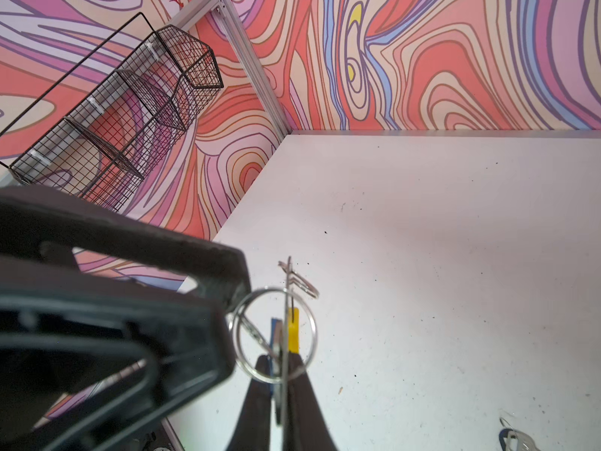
the spot at pixel (163, 97) camera range: 0.538 metres
the spot at pixel (457, 85) camera range: 0.509 metres
the spot at pixel (515, 410) camera range: 0.300 metres
